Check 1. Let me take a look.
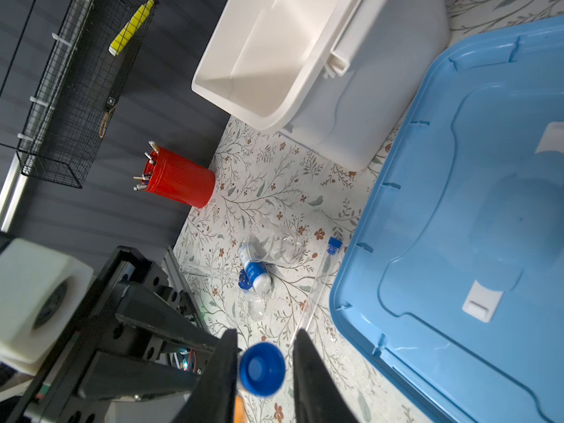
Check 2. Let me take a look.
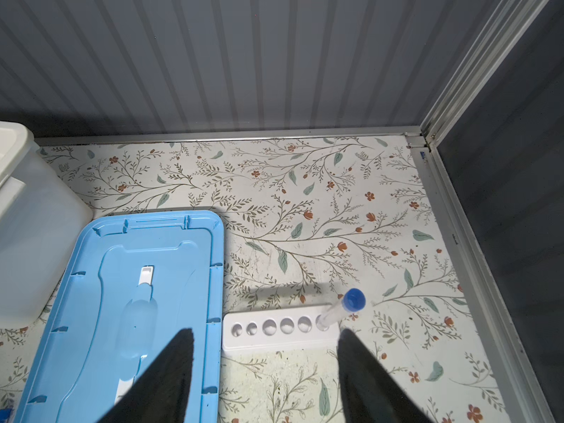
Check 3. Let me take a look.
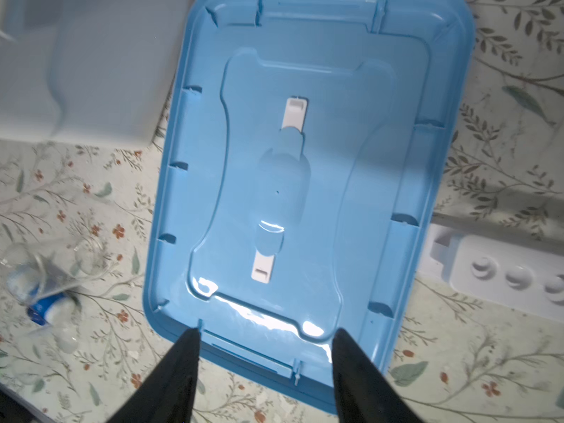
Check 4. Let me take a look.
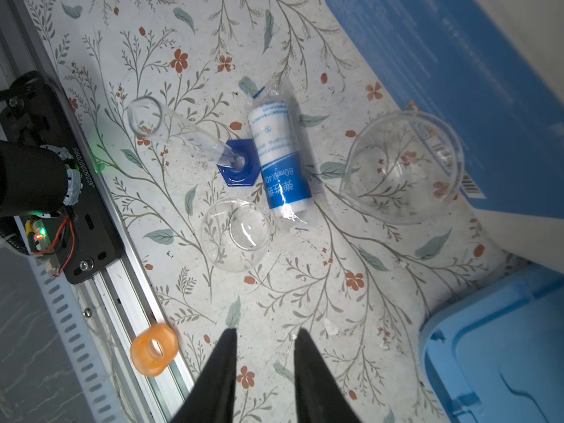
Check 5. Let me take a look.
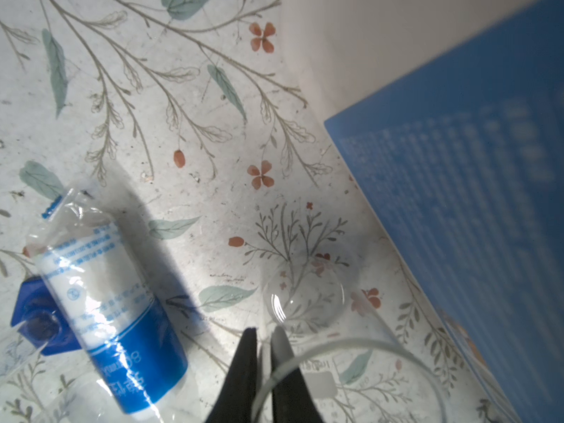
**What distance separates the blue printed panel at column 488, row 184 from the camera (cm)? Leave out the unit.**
4.5

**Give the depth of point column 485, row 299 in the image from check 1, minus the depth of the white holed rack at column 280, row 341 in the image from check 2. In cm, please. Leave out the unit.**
-7.5

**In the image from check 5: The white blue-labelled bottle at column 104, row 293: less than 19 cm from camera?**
Yes

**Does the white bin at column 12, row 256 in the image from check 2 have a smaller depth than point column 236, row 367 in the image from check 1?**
No

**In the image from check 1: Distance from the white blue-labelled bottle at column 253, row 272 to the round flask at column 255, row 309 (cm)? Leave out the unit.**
6.4

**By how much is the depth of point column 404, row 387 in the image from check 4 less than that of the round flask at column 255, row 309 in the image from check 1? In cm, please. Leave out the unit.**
19.3

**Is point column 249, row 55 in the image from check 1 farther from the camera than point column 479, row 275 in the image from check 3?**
Yes

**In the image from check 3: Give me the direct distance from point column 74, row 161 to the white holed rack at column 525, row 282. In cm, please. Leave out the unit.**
43.7

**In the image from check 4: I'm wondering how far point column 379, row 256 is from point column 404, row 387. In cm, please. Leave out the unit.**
10.3

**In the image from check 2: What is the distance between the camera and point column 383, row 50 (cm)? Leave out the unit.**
40.6

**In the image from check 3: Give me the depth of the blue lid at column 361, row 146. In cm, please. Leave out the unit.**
21.0

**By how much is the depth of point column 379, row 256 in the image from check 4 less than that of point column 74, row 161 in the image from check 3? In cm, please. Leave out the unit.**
7.4

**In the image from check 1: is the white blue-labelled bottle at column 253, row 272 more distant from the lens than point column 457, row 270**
Yes

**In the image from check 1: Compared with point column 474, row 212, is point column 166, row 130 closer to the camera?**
No

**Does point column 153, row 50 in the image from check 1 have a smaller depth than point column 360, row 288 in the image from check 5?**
No

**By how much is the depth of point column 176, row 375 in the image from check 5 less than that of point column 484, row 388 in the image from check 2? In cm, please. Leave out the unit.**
20.4

